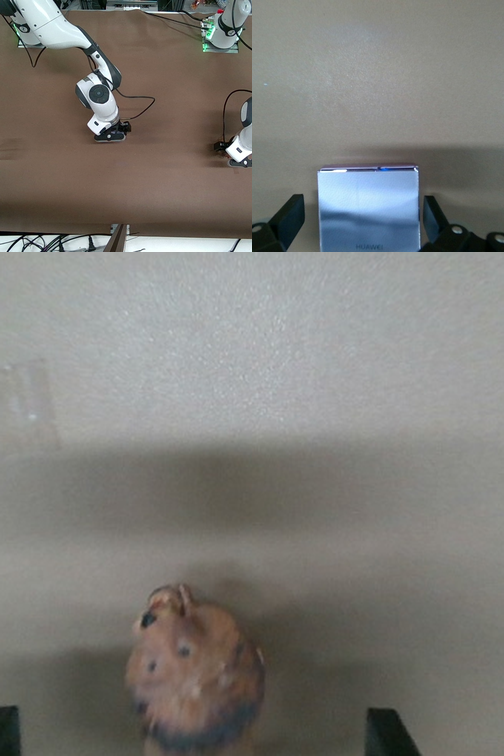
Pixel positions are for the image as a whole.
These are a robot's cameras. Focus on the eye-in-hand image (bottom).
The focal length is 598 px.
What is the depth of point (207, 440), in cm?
19.3
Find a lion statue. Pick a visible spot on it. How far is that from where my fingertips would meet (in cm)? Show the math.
Where the fingertips would meet: at (194, 723), depth ≈ 16.4 cm
Lion statue: at (193, 701), depth ≈ 13.2 cm
Forward = object depth - fingertip depth = 13.2 - 16.4 = -3.2 cm
Right of the fingertips ≈ 0.2 cm
Down from the fingertips ≈ -1.7 cm
Total distance = √(forward² + right² + down²) = √((-3.2)² + 0.2² + (-1.7)²) = 3.6 cm
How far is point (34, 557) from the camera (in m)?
0.20
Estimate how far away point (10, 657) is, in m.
0.20
